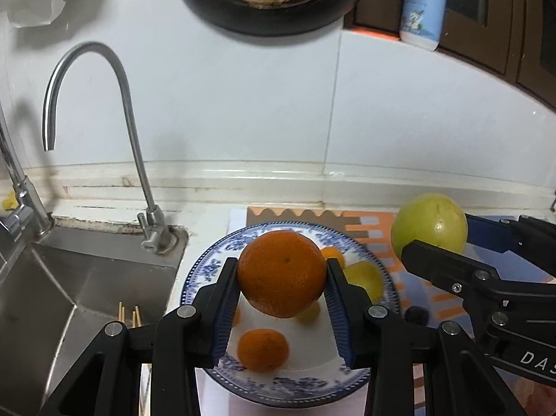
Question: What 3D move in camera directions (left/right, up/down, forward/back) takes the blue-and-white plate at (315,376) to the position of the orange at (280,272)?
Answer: left: 1.1 inches, up: 4.6 inches, back: 3.0 inches

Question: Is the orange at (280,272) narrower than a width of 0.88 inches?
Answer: no

